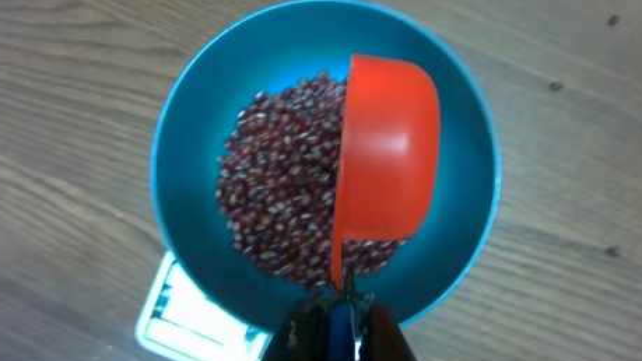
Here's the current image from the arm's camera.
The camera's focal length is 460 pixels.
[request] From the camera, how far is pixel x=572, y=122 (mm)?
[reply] around 317 mm
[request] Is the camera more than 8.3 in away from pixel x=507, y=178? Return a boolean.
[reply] true
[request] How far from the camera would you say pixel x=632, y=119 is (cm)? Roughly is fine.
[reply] around 32 cm
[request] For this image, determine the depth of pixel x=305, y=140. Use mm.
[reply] around 266 mm
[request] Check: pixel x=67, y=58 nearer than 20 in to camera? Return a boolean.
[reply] true
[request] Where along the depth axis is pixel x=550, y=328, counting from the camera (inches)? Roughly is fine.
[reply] around 12 in
